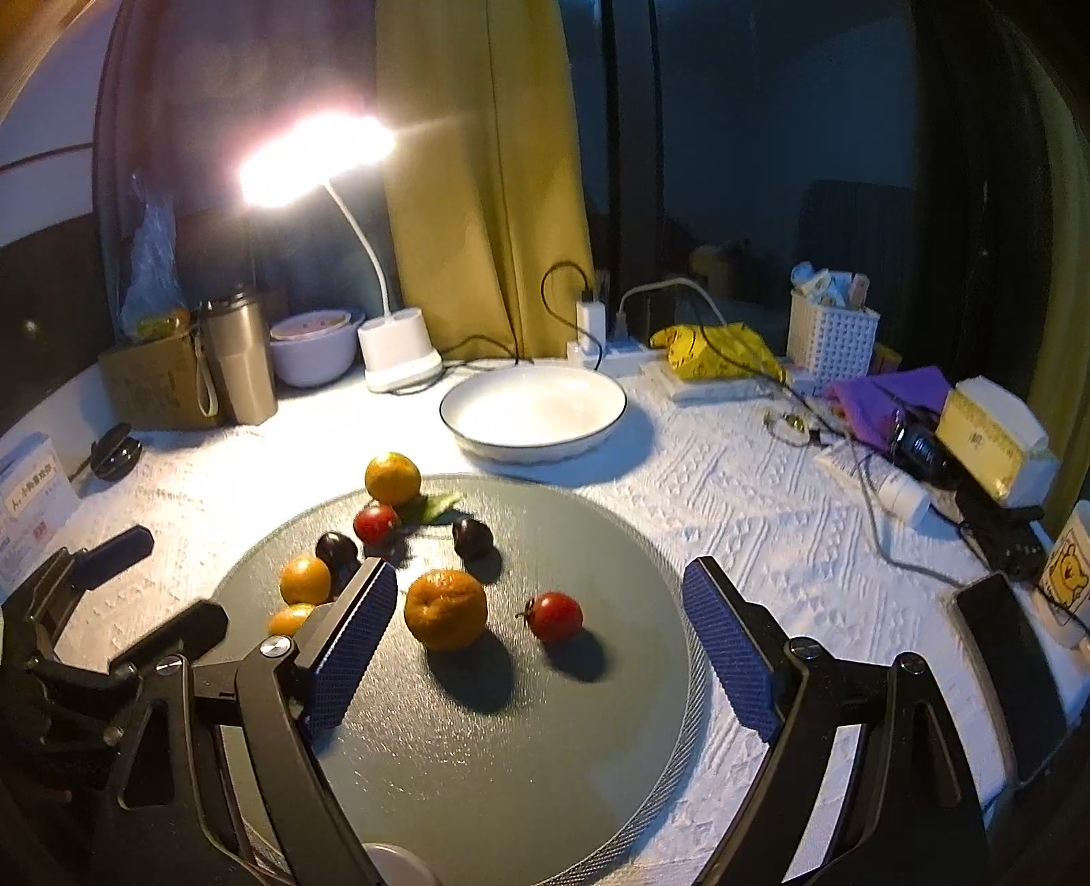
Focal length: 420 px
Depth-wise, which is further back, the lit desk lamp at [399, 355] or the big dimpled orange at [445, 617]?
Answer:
the lit desk lamp
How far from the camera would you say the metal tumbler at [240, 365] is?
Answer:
approximately 39.1 centimeters
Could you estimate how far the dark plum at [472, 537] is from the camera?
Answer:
approximately 25.4 centimeters
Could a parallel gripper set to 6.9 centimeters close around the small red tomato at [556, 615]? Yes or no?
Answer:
yes
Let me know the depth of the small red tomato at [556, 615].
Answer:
approximately 19.8 centimeters
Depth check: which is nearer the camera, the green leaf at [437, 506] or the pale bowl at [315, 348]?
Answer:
the green leaf
